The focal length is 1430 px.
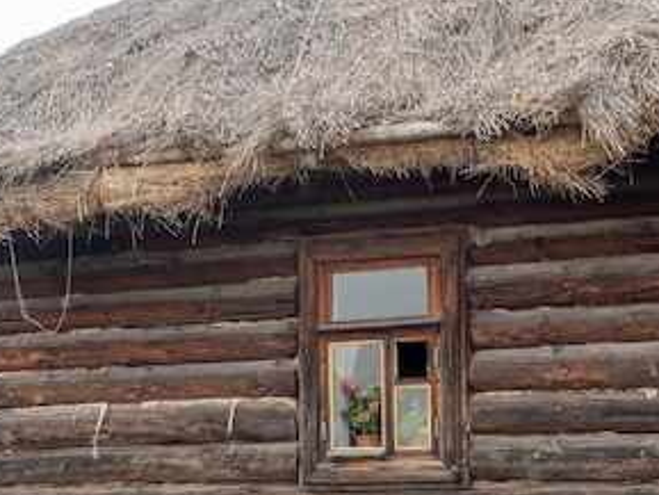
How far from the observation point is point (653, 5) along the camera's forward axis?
8366 mm

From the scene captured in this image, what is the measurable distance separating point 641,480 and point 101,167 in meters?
3.76

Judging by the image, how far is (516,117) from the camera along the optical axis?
25.5ft

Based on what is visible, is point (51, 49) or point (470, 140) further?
point (51, 49)

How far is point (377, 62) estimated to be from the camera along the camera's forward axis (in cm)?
875

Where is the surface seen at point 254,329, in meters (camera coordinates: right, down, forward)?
(-0.49, 0.54, 9.41)

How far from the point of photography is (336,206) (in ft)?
30.2

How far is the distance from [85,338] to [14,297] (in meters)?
0.64

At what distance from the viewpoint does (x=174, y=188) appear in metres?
8.69

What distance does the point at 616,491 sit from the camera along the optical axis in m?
8.28

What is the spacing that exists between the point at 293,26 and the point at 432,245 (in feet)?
6.39

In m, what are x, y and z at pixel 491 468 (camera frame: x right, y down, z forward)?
(0.98, 1.34, 8.59)

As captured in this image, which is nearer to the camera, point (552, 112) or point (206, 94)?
point (552, 112)

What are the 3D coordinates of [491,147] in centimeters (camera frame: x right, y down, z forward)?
(89, -55, 789)

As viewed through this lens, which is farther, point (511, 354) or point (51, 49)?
point (51, 49)

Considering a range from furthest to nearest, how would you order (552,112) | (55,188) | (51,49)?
(51,49)
(55,188)
(552,112)

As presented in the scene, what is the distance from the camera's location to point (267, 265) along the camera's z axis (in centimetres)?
941

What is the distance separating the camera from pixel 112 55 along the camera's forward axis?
10.5 m

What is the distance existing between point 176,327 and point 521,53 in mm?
3003

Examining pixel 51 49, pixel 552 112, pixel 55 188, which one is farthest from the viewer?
pixel 51 49

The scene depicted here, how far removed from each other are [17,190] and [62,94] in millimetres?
1144

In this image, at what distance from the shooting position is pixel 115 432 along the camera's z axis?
973cm

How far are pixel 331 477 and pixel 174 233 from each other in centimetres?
190
